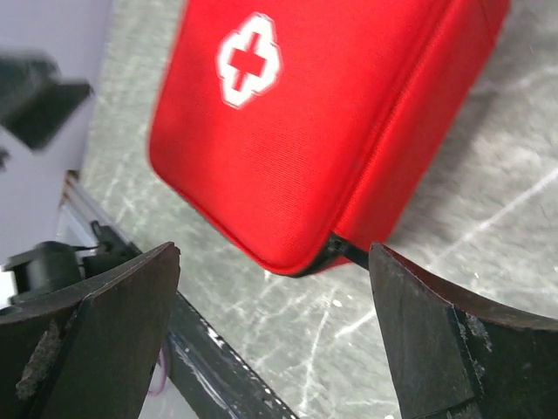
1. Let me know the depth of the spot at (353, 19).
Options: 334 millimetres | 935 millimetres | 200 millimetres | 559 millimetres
200 millimetres
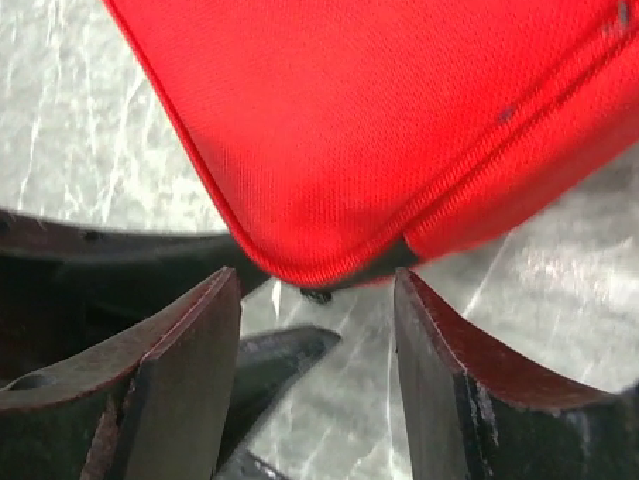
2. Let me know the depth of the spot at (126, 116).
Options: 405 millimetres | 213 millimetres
405 millimetres
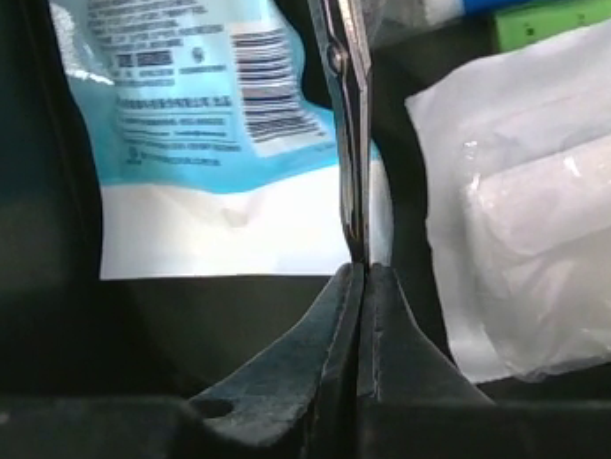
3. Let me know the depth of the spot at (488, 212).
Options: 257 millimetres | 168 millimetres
168 millimetres
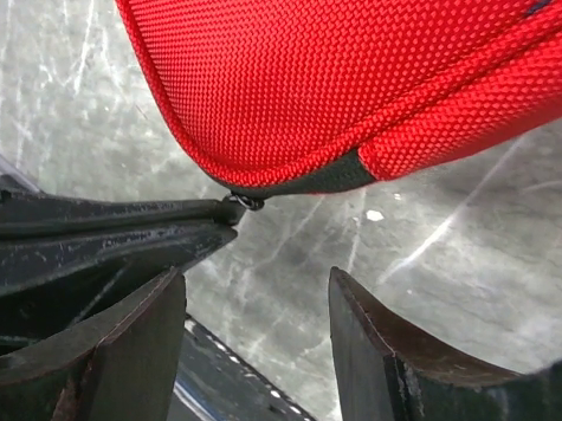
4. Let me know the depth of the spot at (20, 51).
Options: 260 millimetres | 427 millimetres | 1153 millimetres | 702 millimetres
427 millimetres
